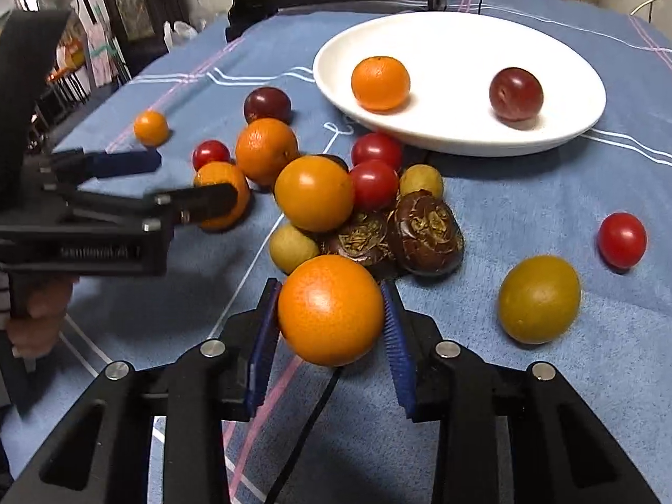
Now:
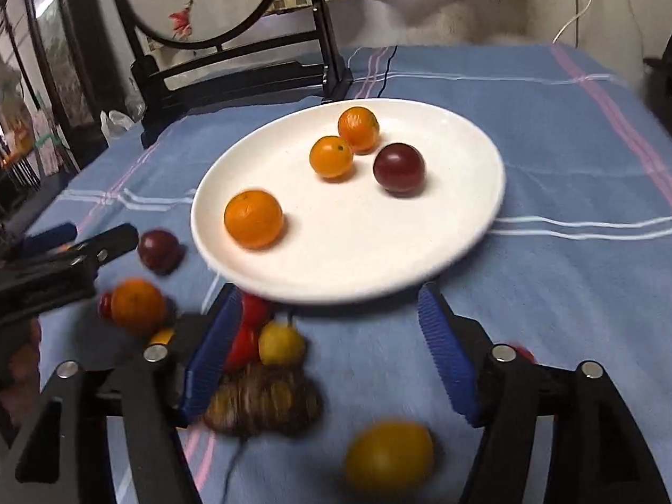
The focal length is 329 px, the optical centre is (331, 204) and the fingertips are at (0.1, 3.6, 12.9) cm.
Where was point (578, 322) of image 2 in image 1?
[661, 217]
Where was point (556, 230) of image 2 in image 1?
[642, 150]
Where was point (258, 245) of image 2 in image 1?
[380, 108]
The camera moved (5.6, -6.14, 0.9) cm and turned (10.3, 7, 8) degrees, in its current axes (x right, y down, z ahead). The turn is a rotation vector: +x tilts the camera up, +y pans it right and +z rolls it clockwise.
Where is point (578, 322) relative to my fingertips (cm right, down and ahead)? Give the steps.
Same point in image 1: (661, 217)
Lens distortion: too large to triangulate
Estimated depth ≈ 14.3 cm
Right of the camera ≈ 14.5 cm
Down from the camera ≈ 7.0 cm
From the fingertips = (right, down, depth) - fingertips = (14.5, 7.0, 14.3) - (0.1, 3.6, 12.9) = (14.4, 3.4, 1.4) cm
If I closed now, would that point be between the fingertips? no
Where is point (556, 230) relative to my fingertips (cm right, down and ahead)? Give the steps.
Same point in image 1: (642, 150)
Lens distortion: too large to triangulate
Estimated depth ≈ 19.9 cm
Right of the camera ≈ 16.5 cm
Down from the camera ≈ 1.9 cm
From the fingertips = (right, down, depth) - fingertips = (16.5, 1.9, 19.9) - (0.1, 3.6, 12.9) = (16.4, -1.7, 7.0) cm
If I closed now, would that point be between the fingertips? no
